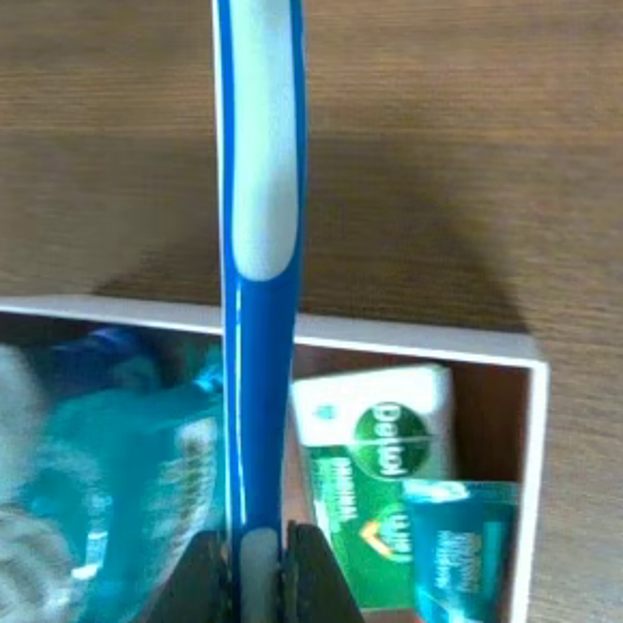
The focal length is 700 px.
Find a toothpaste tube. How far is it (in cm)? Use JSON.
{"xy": [374, 415], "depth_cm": 24.4}
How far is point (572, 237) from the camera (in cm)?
24.8
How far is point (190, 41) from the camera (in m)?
0.298
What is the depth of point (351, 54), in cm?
27.3
